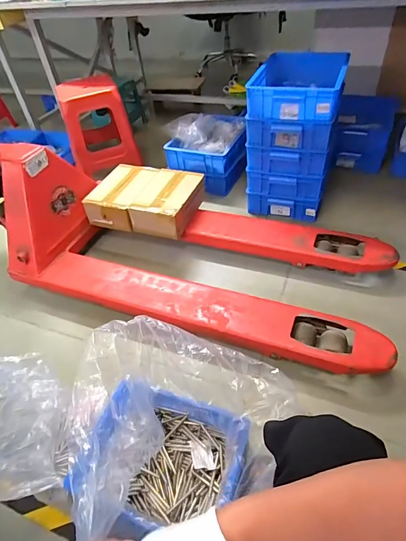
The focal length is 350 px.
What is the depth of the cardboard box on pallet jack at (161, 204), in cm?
136.6
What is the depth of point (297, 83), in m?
1.21
